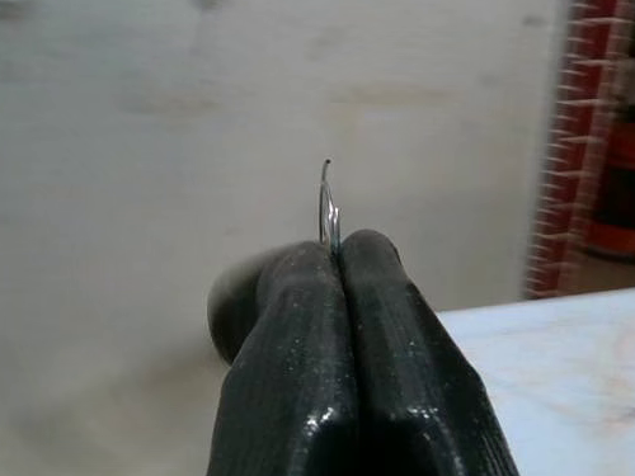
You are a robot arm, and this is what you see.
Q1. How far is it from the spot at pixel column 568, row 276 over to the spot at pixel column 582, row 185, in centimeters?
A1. 16.0 centimeters

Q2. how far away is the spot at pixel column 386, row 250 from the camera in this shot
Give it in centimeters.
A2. 8.9 centimeters

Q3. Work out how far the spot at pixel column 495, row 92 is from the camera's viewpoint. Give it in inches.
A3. 30.5 inches

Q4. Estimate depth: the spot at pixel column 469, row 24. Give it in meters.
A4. 0.744 meters

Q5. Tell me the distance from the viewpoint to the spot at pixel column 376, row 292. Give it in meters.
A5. 0.073 meters

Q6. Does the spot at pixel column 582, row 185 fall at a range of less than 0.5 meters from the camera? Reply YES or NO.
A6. NO

